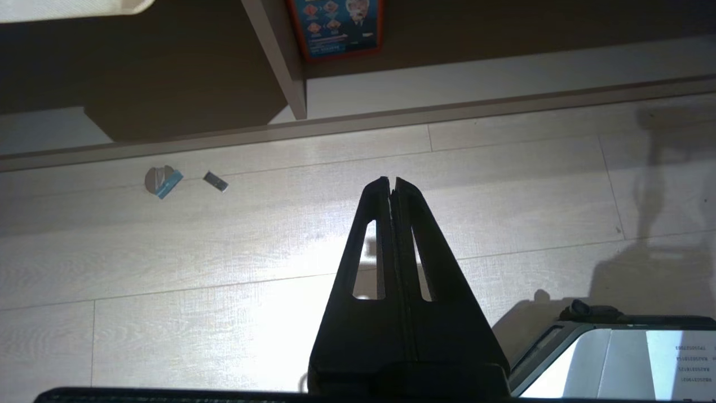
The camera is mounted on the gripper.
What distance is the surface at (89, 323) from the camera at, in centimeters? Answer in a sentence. From where the picture was taken, the surface at (89, 323) is about 62.4 cm away.
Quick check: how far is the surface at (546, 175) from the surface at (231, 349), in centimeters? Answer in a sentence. Measured in 3D, the distance from the surface at (546, 175) to the surface at (231, 349) is 61.9 cm.
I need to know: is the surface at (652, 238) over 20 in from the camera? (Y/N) Y
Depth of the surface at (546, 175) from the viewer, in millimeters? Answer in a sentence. From the viewpoint of this photo, the surface at (546, 175) is 652 mm away.
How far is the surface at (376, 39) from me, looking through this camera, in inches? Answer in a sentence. The surface at (376, 39) is at a depth of 23.5 in.
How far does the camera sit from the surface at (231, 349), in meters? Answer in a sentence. The surface at (231, 349) sits 0.604 m from the camera.
